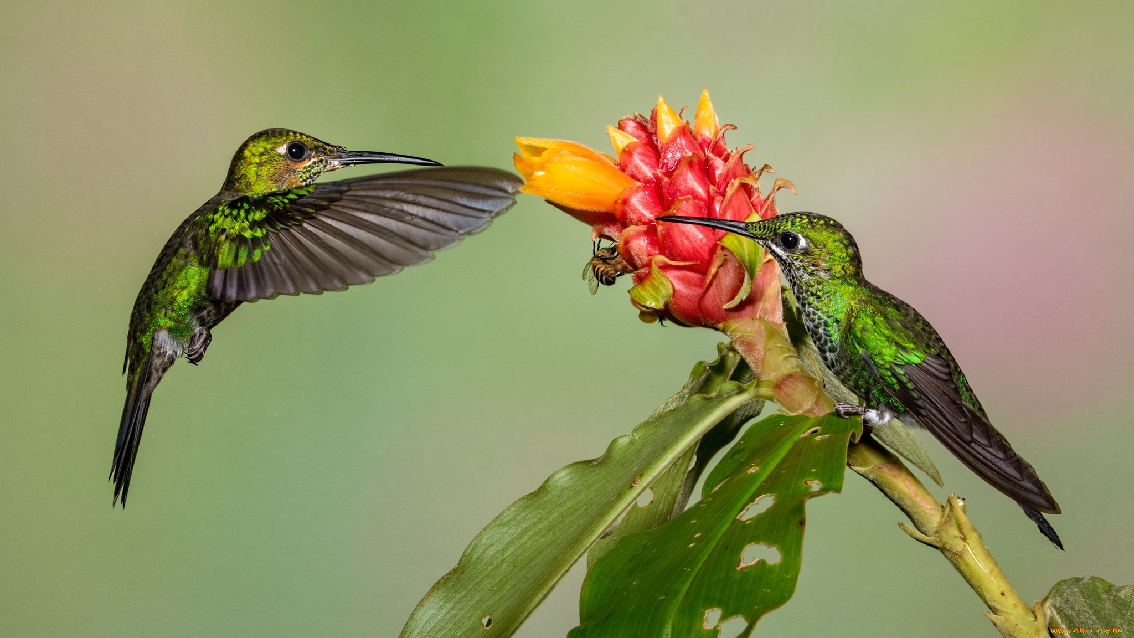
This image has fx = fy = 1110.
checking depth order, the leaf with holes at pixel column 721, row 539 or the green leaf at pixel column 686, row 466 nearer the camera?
the leaf with holes
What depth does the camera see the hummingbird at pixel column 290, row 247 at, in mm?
294mm
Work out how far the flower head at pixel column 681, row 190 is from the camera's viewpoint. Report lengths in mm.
250mm
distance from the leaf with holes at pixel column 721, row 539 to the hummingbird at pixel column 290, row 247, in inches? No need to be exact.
6in
